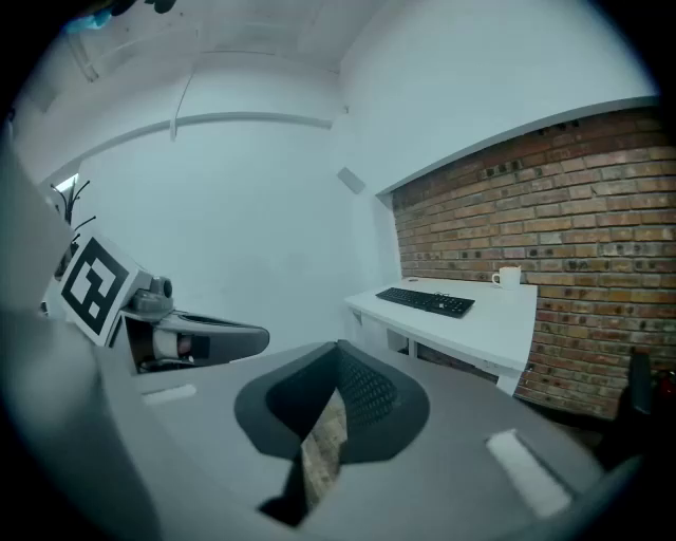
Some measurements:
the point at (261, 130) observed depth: 91.1 centimetres
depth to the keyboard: 58.2 centimetres
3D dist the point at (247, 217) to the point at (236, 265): 31.2 centimetres
